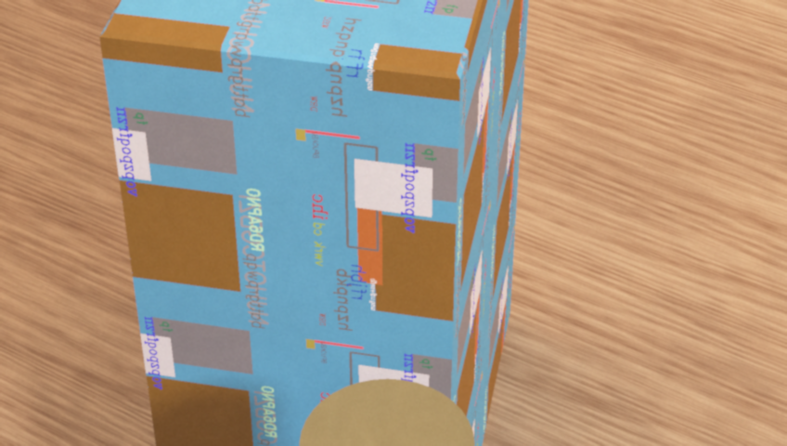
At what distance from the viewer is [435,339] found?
355 mm

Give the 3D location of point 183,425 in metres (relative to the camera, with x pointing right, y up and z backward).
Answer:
(-0.046, -0.045, -0.389)

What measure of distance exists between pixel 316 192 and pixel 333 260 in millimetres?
17

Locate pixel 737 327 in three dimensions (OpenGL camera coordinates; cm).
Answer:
(9.6, -2.9, -49.4)

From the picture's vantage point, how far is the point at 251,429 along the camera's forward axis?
1.264ft

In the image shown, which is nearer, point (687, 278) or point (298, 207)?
point (298, 207)

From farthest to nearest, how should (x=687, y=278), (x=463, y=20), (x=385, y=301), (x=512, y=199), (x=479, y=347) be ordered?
1. (x=687, y=278)
2. (x=512, y=199)
3. (x=479, y=347)
4. (x=385, y=301)
5. (x=463, y=20)

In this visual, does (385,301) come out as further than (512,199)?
No

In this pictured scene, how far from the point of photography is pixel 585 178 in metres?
0.542

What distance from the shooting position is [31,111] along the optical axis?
0.567m

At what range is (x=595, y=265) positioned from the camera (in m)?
0.513

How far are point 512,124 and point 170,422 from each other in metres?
0.110

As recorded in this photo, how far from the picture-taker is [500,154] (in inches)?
15.98

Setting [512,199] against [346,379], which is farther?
[512,199]

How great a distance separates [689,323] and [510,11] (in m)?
0.144

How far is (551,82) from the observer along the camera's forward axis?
578 millimetres

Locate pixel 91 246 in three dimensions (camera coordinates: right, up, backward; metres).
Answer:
(-0.089, -0.007, -0.519)

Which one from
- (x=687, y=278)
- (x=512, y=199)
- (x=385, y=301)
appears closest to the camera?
(x=385, y=301)

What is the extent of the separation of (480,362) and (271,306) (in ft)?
0.266

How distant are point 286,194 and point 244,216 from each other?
1.1cm

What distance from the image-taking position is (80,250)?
51.8cm

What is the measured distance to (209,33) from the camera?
320 mm

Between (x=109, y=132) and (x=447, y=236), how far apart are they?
0.247 meters
